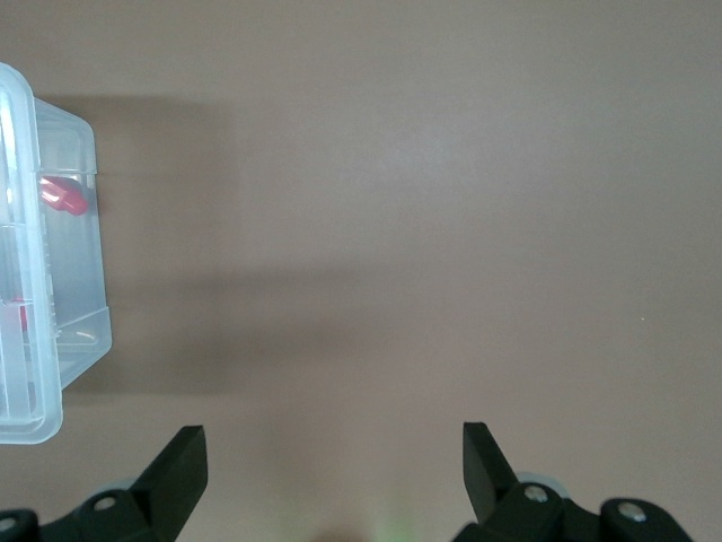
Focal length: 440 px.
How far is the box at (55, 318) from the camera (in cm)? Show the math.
Actual size: about 37.3 cm
Edge pixels: (55, 107), (55, 433)
Apparent size = 433 - 107 = 326 px
Depth = focal length * actual size / apparent size = 440 * 37.3 / 326 = 50.3 cm
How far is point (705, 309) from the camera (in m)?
0.620
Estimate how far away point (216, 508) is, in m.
0.678
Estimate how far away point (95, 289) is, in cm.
59.6
